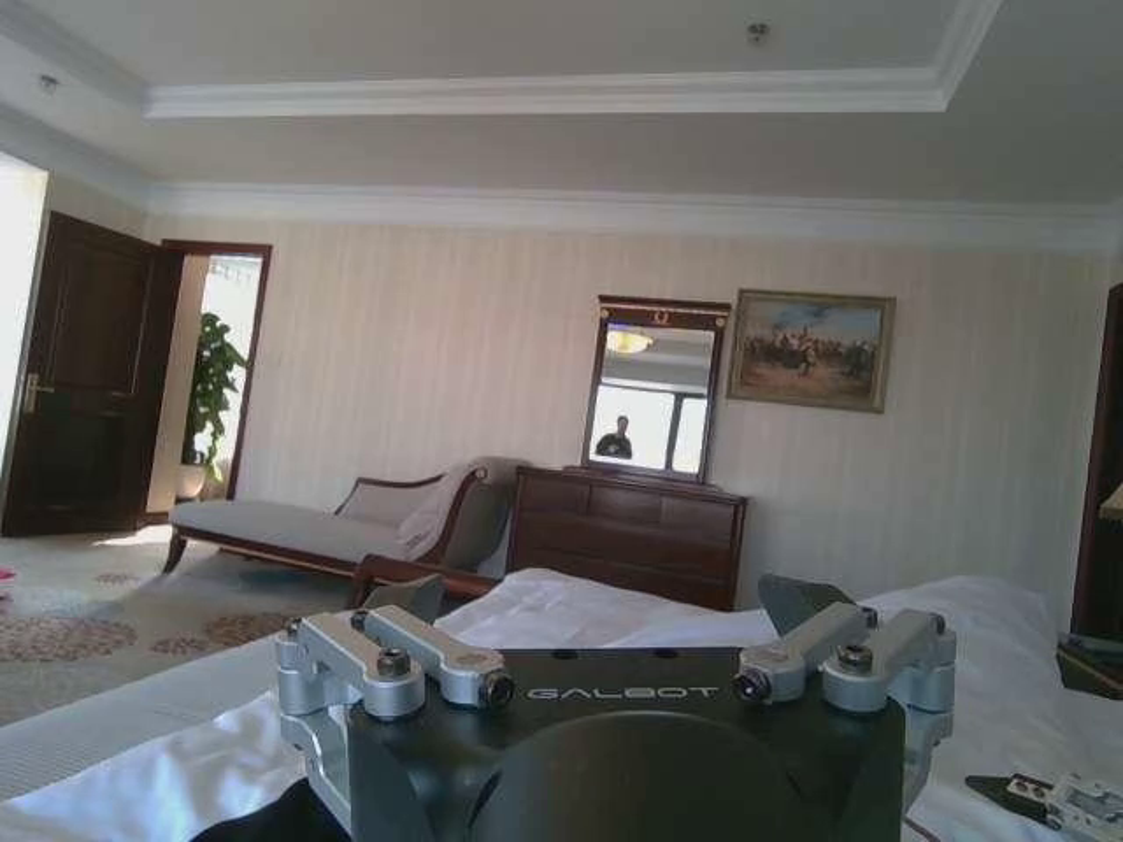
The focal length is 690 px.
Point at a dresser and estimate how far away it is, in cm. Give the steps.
Pixel: (637, 534)
Endpoints: (513, 518), (739, 550)
Size in the image = √((739 − 513)² + (550 − 518)²) = 228 px
Real size ≈ 113.5 cm
Depth = focal length × real size / size in the image = 690 × 113.5 / 228 = 343.5 cm
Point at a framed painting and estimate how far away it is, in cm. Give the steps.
Pixel: (809, 349)
Endpoints: (735, 340), (888, 356)
Size in the image = √((888 − 735)² + (356 − 340)²) = 154 px
Real size ≈ 78.8 cm
Depth = focal length × real size / size in the image = 690 × 78.8 / 154 = 353.1 cm
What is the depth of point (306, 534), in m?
3.664
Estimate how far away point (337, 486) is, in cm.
439.5
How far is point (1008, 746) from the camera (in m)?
0.771
